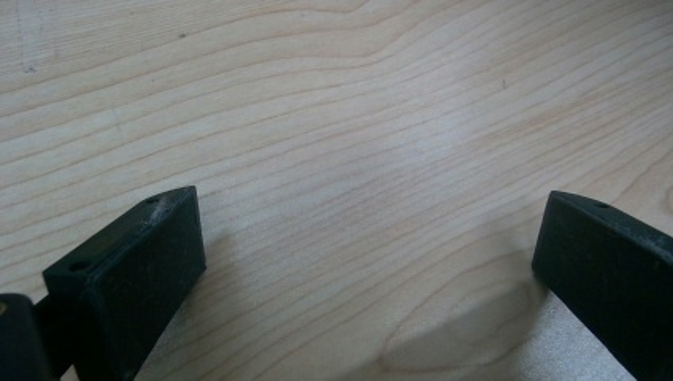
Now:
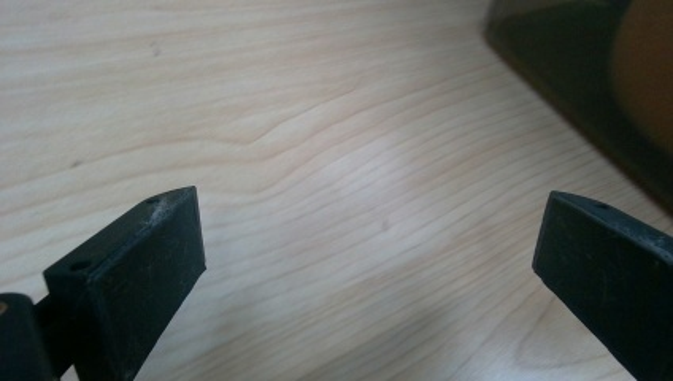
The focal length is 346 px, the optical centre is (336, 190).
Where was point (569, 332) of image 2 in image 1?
out of view
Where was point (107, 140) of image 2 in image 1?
[206, 14]
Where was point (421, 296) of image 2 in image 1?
[552, 148]
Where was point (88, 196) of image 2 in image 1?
[199, 63]
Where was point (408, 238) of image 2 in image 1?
[531, 97]
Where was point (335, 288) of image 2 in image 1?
[460, 141]
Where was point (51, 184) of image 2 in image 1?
[163, 55]
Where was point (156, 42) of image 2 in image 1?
out of view
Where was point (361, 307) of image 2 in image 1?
[489, 158]
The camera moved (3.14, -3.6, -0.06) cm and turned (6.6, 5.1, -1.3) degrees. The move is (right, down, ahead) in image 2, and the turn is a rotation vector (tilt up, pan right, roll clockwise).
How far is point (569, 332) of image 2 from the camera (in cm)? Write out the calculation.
In image 1: out of view, so can't triangulate
Estimated depth: about 11.8 cm
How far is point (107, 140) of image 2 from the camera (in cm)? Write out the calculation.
In image 1: (206, 14)
Lens distortion: small
With the camera's turn undone = (206, 14) rotated by (-6.6, -5.1, 1.3) degrees = (181, 53)
Disparity in y = 53 - 140 = -87 px
Pixels from centre = 53 - 190 = -137 px
Depth = (focal length * move down - pixels from centre * move ahead) / disparity = (346 * (-3.6) - (-137) * (-0.06)) / (-87) = (-1245.6 - 8.22) / (-87) = -1253.82 / (-87) = 14.4 cm
